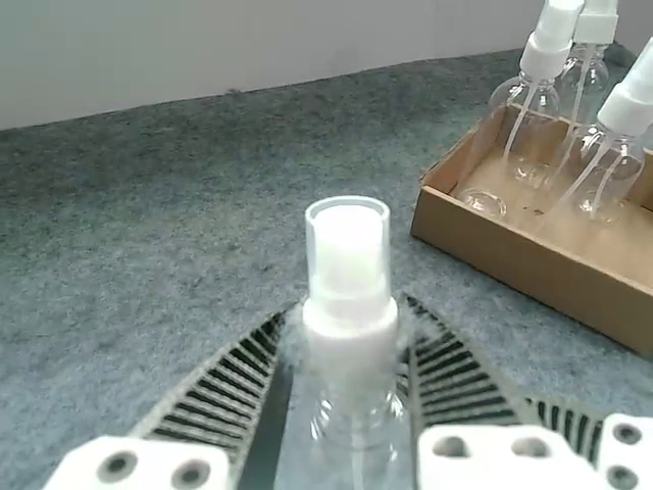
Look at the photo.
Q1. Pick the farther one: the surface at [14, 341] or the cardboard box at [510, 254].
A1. cardboard box at [510, 254]

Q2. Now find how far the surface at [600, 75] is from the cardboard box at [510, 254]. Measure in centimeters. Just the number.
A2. 14.0

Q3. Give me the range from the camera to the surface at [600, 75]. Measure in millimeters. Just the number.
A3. 302

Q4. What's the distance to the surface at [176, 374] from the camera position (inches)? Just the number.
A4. 9.0

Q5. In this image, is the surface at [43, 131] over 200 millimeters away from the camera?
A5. yes

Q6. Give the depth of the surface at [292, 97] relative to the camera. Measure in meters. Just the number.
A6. 0.428

